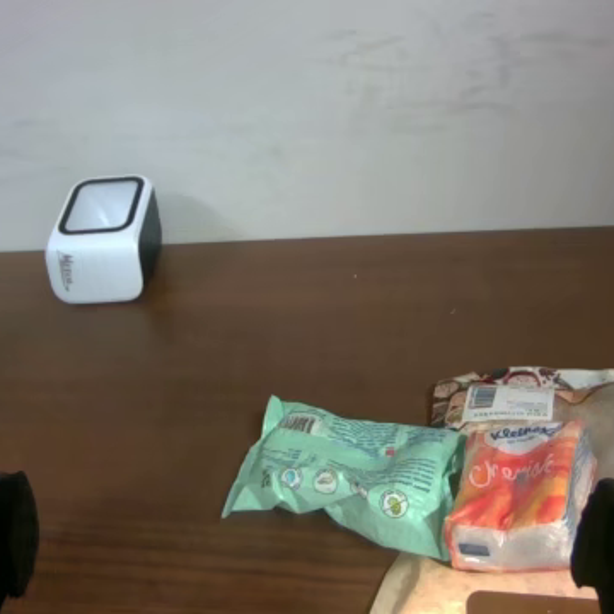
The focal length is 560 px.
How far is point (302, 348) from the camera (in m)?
0.434
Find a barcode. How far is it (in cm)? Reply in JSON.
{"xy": [295, 423], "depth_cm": 30.6}
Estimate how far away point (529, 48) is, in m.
0.513
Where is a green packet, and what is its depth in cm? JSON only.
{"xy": [364, 469], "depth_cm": 27.3}
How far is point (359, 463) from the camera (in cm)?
28.0
